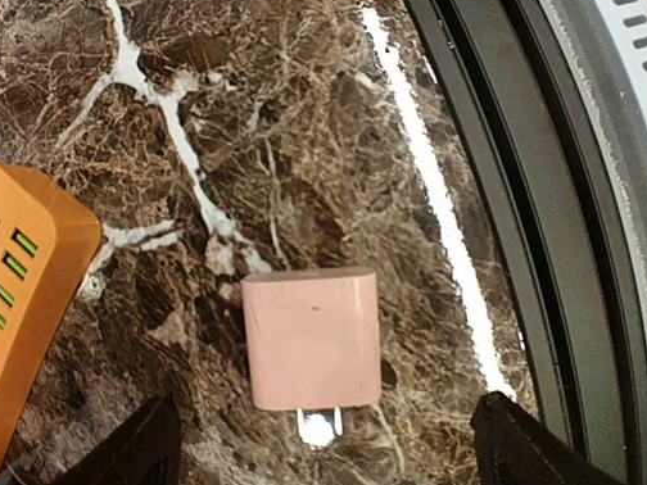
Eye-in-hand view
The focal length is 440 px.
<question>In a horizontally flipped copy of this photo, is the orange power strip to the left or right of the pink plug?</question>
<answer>right</answer>
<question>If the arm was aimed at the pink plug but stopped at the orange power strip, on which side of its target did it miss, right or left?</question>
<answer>left</answer>
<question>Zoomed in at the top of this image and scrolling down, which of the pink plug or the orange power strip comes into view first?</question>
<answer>the orange power strip</answer>
